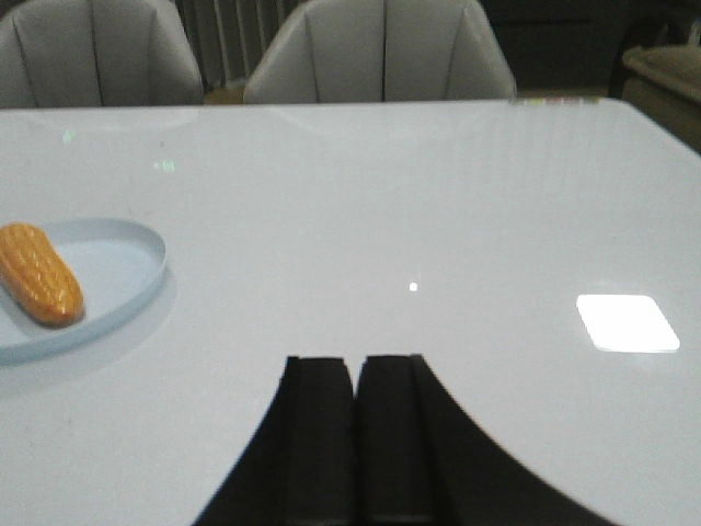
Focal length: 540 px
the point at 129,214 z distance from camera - 548 millimetres.
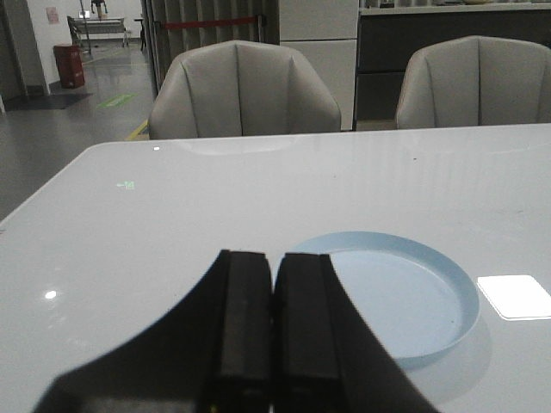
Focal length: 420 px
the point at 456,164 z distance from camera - 729 millimetres.
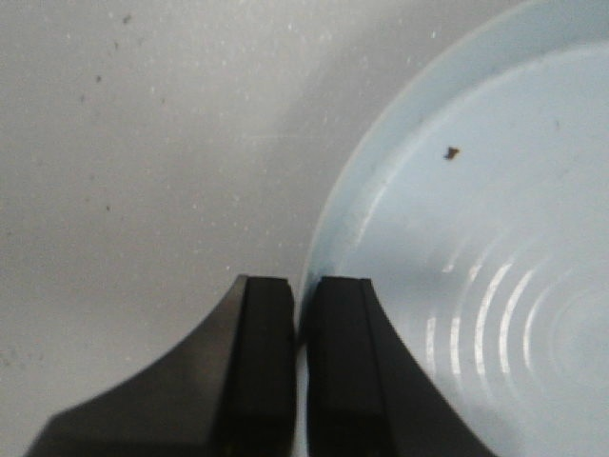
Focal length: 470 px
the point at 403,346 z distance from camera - 90 millimetres.
